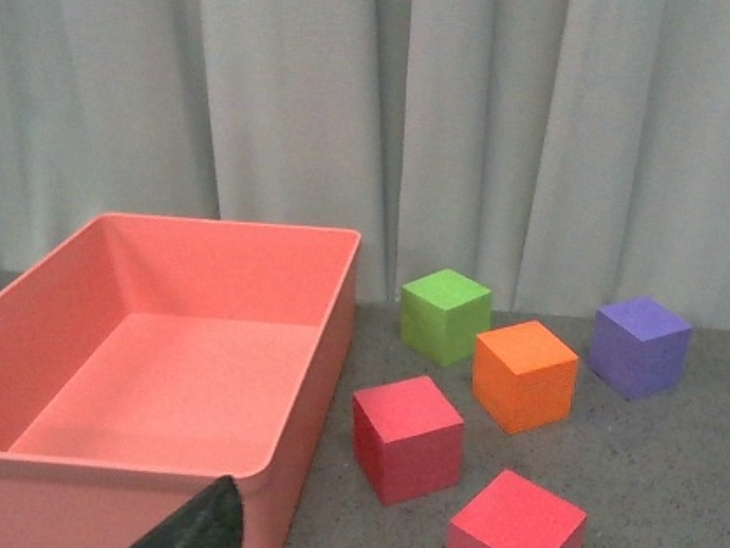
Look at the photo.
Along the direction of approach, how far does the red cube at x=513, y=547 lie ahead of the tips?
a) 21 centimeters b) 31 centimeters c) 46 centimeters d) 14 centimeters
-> a)
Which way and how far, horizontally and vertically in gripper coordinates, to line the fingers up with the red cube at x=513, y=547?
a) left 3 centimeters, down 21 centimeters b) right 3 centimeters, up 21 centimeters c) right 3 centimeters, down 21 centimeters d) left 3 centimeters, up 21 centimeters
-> c)
